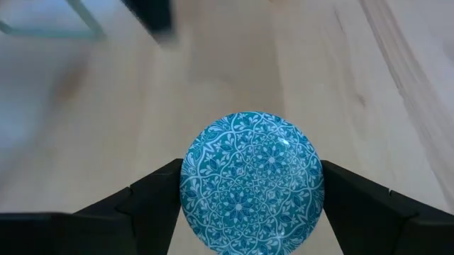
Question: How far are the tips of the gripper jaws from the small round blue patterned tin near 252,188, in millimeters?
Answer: ~15 mm.

